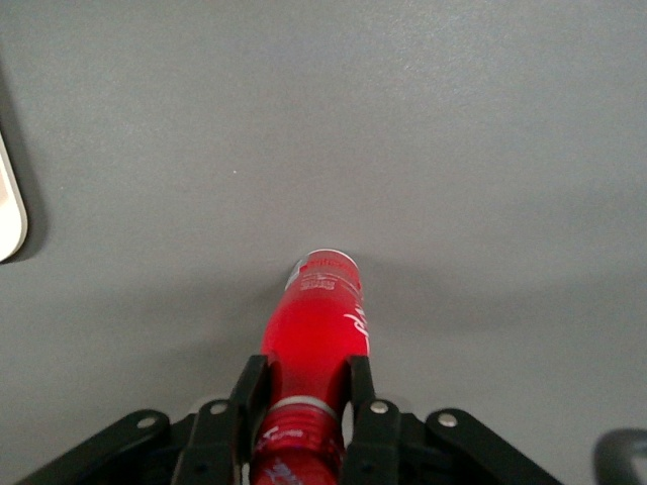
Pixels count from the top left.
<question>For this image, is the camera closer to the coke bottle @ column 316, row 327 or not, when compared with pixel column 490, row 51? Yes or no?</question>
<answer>Yes.</answer>
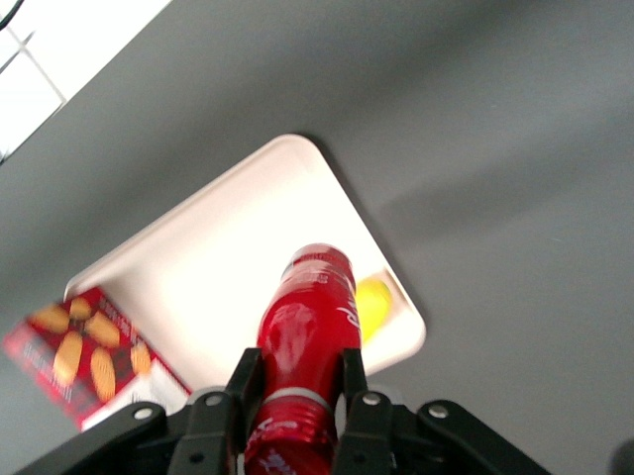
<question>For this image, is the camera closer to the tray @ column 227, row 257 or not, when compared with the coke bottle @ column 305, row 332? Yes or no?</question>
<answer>No.</answer>
